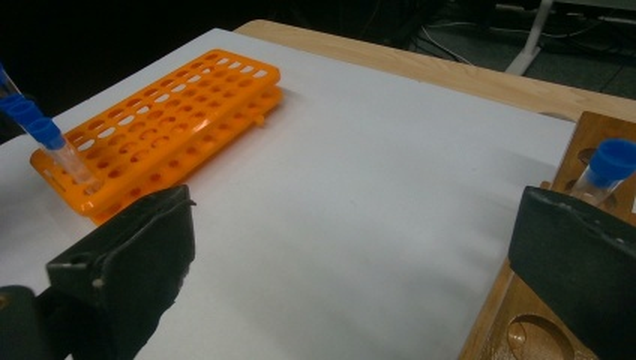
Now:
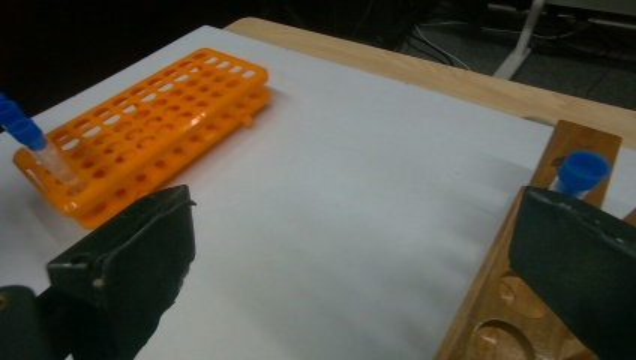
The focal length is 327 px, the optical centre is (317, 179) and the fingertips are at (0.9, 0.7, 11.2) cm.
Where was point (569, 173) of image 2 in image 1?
[603, 162]
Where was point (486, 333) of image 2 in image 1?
[512, 330]
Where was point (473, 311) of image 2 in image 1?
[503, 306]
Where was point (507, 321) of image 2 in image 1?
[541, 316]
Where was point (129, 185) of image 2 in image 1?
[144, 185]
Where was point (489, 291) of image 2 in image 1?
[520, 285]
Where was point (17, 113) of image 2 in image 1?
[36, 113]
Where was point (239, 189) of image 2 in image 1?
[252, 189]
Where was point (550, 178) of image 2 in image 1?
[579, 170]
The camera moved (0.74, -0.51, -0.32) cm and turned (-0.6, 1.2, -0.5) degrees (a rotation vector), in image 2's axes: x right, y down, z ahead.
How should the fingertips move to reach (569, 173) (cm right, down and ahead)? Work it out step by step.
Match in image 1: (603, 162)
Lens distortion: small
Without the rotation = (603, 162) rotated by (0.6, -1.2, 0.5) degrees = (591, 161)
Disparity in x = 591 - 569 = 22 px
Pixels from centre = 591 - 317 = 274 px
Depth = (focal length · move right - pixels from centre · move ahead) / disparity = (327 · 0.74 - 274 · (-0.32)) / 22 = (241.98 - (-87.68)) / 22 = 329.66 / 22 = 15.0 cm
Right of the camera = (x - centre x) · depth / focal length = (569 - 317) · 15.0 / 327 = 11.6 cm
Down from the camera = (y - centre y) · depth / focal length = (173 - 179) · 15.0 / 327 = -0.3 cm
From the fingertips = (right, down, depth) - fingertips = (11.6, -0.3, 15.0) - (0.9, 0.7, 11.2) = (10.7, -1.0, 3.8) cm
Between the fingers? no
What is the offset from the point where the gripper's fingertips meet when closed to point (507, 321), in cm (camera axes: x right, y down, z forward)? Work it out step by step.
Match in image 1: (541, 316)
Lens distortion: small
Without the rotation = (541, 316) rotated by (0.6, -1.2, 0.5) degrees = (529, 312)
Disparity in x = 529 - 507 = 22 px
Pixels from centre = 529 - 317 = 212 px
Depth = (focal length · move right - pixels from centre · move ahead) / disparity = (327 · 0.74 - 212 · (-0.32)) / 22 = (241.98 - (-67.84)) / 22 = 309.82 / 22 = 14.1 cm
Right of the camera = (x - centre x) · depth / focal length = (507 - 317) · 14.1 / 327 = 8.2 cm
Down from the camera = (y - centre y) · depth / focal length = (321 - 179) · 14.1 / 327 = 6.1 cm
From the fingertips = (right, down, depth) - fingertips = (8.2, 6.1, 14.1) - (0.9, 0.7, 11.2) = (7.3, 5.4, 2.9) cm
Between the fingers? no
